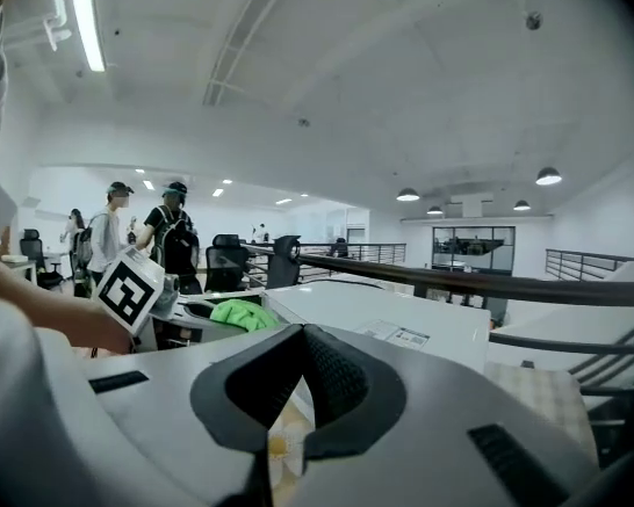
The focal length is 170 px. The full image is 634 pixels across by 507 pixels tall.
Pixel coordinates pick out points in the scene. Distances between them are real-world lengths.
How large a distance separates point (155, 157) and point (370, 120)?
396.3 centimetres

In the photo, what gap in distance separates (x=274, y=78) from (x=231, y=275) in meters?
3.005

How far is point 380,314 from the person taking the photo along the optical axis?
0.310 metres

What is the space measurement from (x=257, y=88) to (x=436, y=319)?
355.3 centimetres

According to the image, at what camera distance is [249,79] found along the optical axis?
1.870m

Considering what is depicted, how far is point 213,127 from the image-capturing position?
2342 mm

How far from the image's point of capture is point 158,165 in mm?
1995

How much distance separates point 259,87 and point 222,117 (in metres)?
0.879

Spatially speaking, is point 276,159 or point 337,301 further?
point 276,159

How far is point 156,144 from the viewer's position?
1.864 meters

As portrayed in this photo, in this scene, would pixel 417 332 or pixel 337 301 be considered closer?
pixel 417 332

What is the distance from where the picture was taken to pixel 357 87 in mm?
2106

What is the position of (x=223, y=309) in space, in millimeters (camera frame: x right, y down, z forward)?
(-135, 84, 231)

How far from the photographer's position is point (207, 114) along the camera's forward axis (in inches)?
86.25

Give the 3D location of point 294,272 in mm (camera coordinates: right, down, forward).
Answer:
(-122, 102, 946)

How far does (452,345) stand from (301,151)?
13.399 feet

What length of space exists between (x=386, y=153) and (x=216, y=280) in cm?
451.7

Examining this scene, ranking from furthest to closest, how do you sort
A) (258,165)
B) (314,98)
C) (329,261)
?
(258,165) → (314,98) → (329,261)

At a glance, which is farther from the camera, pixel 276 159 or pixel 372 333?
pixel 276 159

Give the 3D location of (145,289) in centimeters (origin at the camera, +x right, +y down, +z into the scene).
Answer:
(-18.2, 4.3, 13.9)

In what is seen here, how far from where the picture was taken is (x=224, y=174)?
277.2cm

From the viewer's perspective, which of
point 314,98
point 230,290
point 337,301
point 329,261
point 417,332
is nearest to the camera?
point 417,332

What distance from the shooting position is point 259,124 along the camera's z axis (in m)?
2.778
